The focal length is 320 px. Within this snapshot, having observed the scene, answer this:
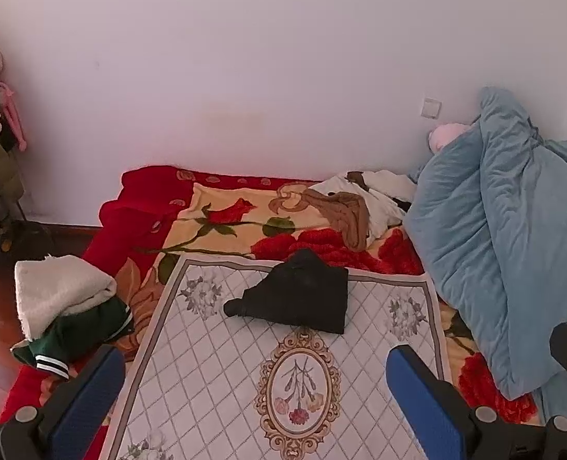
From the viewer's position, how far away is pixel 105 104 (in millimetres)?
1021

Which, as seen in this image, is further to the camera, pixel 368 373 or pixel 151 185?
pixel 151 185

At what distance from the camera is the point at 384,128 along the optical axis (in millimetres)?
1054

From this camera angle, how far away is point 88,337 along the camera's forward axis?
57.9 centimetres

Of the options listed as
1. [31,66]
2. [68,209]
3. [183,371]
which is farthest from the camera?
[68,209]

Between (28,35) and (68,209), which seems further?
(68,209)

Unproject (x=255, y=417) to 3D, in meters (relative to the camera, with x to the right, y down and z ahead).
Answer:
(-0.049, 0.368, 0.545)

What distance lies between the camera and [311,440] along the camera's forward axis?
1.677ft

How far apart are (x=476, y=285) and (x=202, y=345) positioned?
694 millimetres

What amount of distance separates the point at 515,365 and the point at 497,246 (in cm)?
31.1

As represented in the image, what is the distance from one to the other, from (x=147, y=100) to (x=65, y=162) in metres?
0.55

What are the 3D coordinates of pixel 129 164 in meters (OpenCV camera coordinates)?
(-0.638, -0.285, 1.202)

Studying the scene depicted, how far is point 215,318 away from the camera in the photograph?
2.388 ft

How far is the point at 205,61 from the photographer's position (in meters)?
0.94

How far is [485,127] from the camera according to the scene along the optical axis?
2.749ft

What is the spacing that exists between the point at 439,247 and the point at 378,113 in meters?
0.51

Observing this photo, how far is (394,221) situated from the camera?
39.51 inches

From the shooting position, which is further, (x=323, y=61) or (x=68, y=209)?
(x=68, y=209)

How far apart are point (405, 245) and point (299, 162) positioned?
0.50m

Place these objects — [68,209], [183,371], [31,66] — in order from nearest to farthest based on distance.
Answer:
[183,371] → [31,66] → [68,209]

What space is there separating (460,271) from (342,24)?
807 millimetres

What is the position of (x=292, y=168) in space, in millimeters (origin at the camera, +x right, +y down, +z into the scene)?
(37, -233, 1192)

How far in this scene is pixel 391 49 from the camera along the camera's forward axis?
0.87 metres
